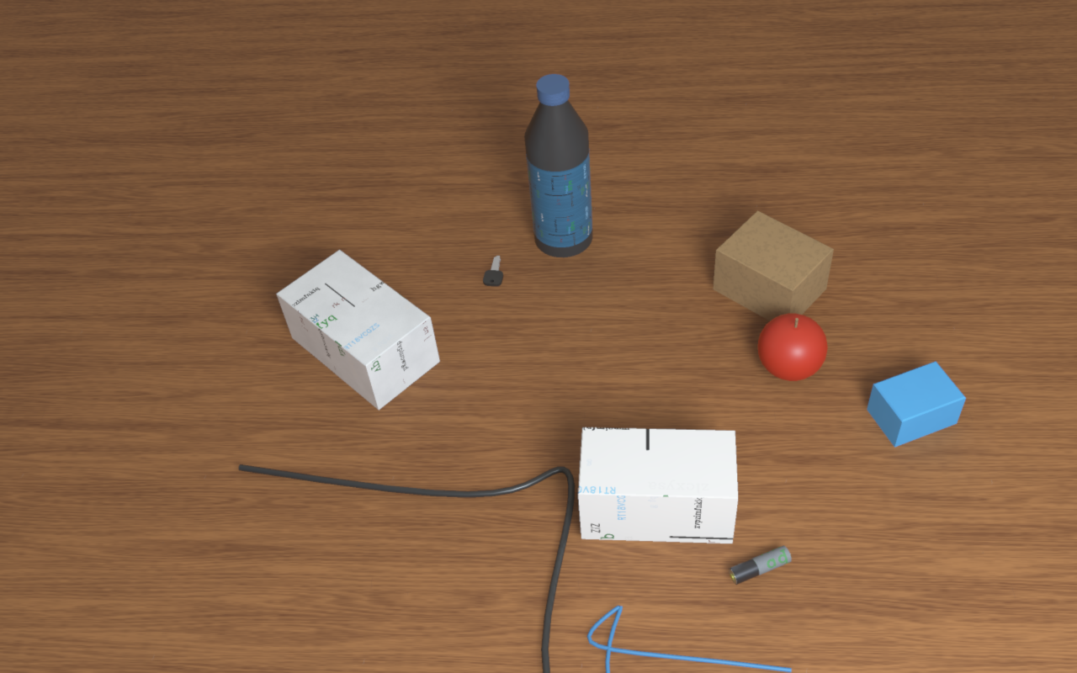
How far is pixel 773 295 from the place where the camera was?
1057 millimetres

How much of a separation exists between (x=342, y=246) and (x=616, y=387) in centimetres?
34.6

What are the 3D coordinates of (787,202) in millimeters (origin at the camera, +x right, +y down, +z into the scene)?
(263, -142, 1191)

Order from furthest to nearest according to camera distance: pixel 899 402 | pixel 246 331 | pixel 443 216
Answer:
pixel 443 216 → pixel 246 331 → pixel 899 402

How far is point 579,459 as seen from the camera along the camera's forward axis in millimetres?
997

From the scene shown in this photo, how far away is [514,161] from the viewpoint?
4.145 ft

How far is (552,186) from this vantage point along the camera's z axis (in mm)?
1086

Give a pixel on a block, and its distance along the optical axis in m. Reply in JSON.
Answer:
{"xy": [915, 404], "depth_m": 0.963}

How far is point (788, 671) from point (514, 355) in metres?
0.389

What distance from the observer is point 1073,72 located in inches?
51.08

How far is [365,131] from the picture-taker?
131.5 cm

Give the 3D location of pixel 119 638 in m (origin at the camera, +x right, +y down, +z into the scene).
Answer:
(-0.340, 0.245, 0.915)

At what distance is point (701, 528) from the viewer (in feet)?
3.011

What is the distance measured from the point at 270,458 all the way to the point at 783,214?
0.576 metres

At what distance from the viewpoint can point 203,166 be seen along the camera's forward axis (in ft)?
4.246

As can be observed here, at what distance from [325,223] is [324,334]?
0.740 feet

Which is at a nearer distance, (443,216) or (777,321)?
(777,321)

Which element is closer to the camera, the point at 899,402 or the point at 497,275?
the point at 899,402
